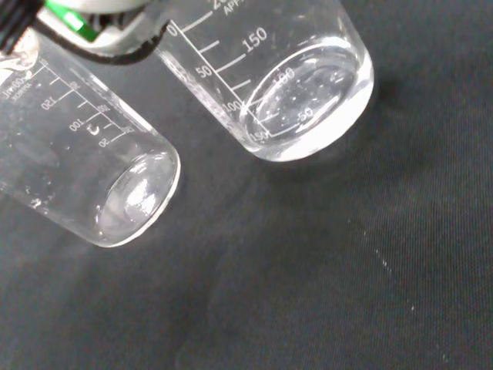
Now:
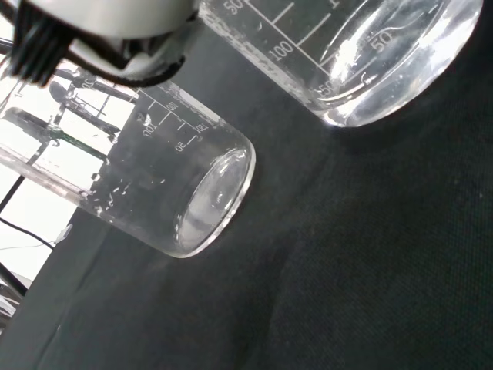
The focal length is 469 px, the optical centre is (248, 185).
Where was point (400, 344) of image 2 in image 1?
[311, 327]
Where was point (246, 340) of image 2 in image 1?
[186, 321]
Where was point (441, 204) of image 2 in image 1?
[338, 235]
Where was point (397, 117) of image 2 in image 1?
[307, 162]
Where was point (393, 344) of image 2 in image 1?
[306, 328]
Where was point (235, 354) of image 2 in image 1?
[176, 332]
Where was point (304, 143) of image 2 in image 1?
[228, 162]
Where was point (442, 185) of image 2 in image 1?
[340, 221]
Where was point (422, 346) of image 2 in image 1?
[325, 329]
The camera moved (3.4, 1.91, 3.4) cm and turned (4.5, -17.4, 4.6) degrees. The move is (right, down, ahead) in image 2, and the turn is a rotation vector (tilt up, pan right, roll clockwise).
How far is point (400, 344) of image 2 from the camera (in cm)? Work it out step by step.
In image 1: (311, 327)
Lens distortion: small
Corrected for the turn = (311, 327) rotated by (-4.5, 17.4, -4.6) degrees = (486, 373)
Disparity in x = 486 - 400 = 86 px
Pixels from centre = 486 - 248 = 238 px
Depth = (focal length * move right - pixels from centre * move ahead) / disparity = (469 * 3.4 - 238 * 3.4) / 86 = (1594.6 - 809.2) / 86 = 785.4 / 86 = 9.1 cm
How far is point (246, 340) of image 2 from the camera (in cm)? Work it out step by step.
In image 1: (186, 321)
Lens distortion: small
Corrected for the turn = (186, 321) rotated by (-4.5, 17.4, -4.6) degrees = (343, 363)
Disparity in x = 343 - 246 = 97 px
Pixels from centre = 343 - 248 = 95 px
Depth = (focal length * move right - pixels from centre * move ahead) / disparity = (469 * 3.4 - 95 * 3.4) / 97 = (1594.6 - 323) / 97 = 1271.6 / 97 = 13.1 cm
